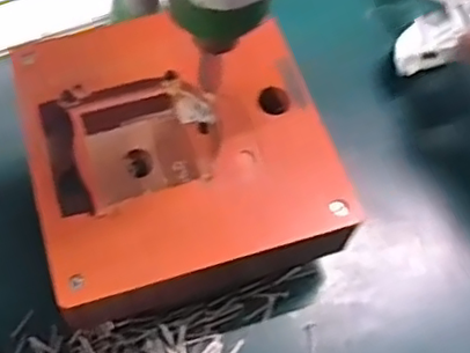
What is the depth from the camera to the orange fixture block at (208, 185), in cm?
38.2
